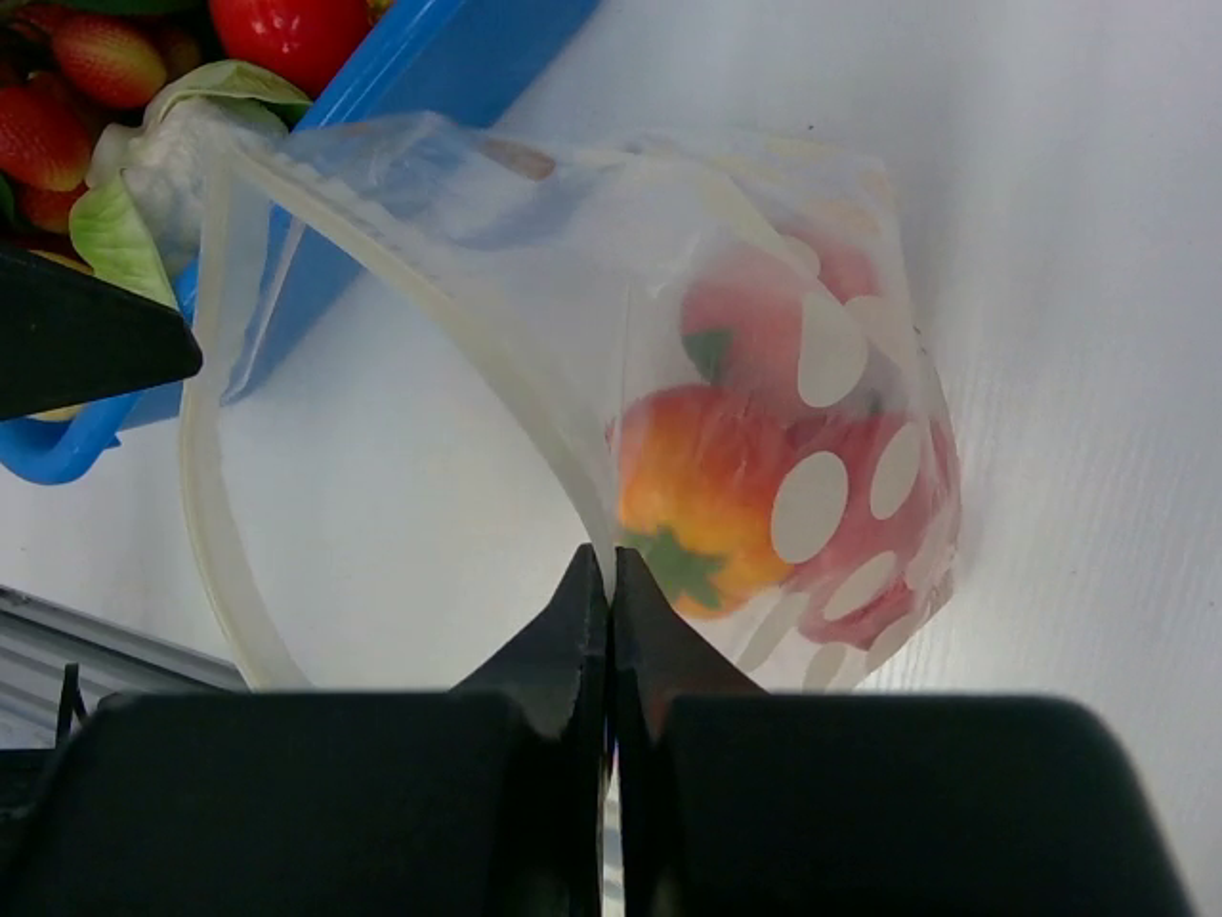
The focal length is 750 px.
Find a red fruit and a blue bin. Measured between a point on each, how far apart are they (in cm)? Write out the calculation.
Red fruit: pixel (44, 142), depth ≈ 30.5 cm
Blue bin: pixel (455, 58), depth ≈ 29.7 cm
Offset across the image ≈ 17.4 cm
Depth offset = 30.5 − 29.7 = 0.8 cm
Distance = √(offset across the image² + depth offset²) = √(17.4² + 0.8²) = 17.4 cm
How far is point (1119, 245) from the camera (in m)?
0.30
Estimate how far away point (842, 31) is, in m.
0.32
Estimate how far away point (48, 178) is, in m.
0.31
